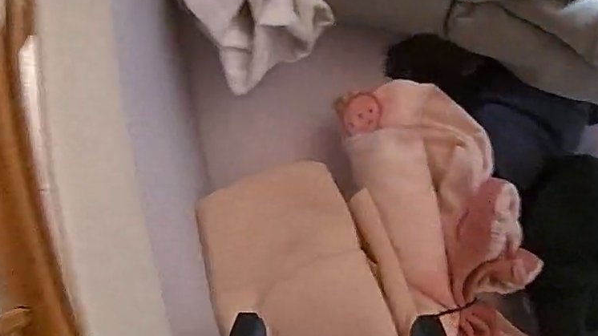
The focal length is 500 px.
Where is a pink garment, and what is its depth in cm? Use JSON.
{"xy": [418, 153], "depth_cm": 18.3}
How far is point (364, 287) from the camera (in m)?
0.170
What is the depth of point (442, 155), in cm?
18.3
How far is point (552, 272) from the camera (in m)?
0.199
